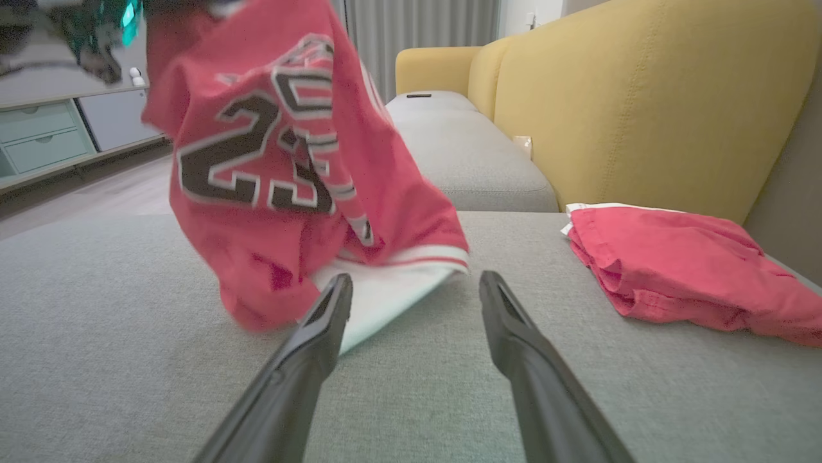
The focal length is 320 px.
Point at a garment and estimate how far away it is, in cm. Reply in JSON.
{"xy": [304, 193], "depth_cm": 19.7}
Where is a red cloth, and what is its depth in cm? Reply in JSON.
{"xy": [681, 267], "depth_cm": 22.8}
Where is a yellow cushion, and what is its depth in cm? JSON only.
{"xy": [652, 89], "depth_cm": 46.1}
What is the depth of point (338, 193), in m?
0.194
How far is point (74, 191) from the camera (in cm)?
173.2
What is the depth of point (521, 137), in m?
0.959
